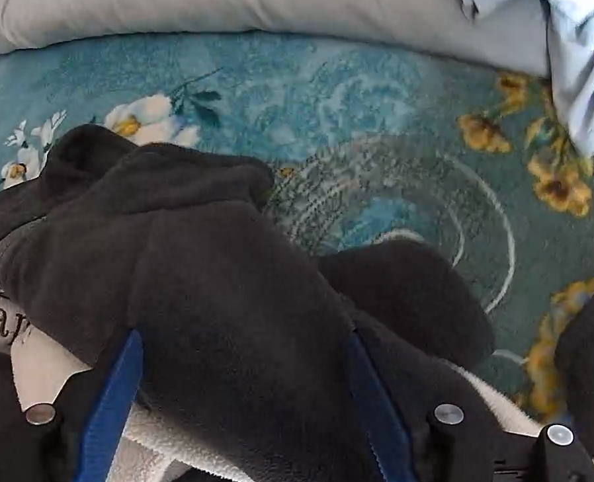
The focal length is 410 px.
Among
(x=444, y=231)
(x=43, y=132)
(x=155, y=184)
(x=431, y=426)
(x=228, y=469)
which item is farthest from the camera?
(x=43, y=132)

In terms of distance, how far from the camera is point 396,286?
0.161 metres

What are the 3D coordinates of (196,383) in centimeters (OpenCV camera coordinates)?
(-2.9, 4.3, 11.5)

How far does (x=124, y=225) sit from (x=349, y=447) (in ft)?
0.384

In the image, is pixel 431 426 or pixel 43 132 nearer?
pixel 431 426

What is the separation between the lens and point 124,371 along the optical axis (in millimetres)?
97

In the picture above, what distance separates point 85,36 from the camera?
32.4cm

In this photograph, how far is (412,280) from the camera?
0.160 meters

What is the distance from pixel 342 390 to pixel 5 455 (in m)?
0.089

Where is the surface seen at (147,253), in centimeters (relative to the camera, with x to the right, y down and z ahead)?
(-5.3, 0.5, 13.8)

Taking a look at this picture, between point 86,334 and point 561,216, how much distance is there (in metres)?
0.234

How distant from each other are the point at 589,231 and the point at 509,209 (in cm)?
5.1

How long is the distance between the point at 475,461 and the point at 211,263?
3.96 inches

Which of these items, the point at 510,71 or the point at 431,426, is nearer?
the point at 431,426

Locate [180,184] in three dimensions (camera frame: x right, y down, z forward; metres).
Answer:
(-0.051, -0.025, 0.172)

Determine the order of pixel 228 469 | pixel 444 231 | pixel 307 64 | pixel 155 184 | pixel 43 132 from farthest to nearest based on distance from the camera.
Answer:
pixel 43 132 → pixel 307 64 → pixel 444 231 → pixel 155 184 → pixel 228 469

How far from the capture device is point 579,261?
179 millimetres

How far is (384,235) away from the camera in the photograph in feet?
0.686

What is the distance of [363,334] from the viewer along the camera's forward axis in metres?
0.109

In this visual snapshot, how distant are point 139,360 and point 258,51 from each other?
0.233m

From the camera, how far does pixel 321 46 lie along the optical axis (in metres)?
0.255

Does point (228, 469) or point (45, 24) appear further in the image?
point (45, 24)

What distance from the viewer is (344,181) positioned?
0.223 meters
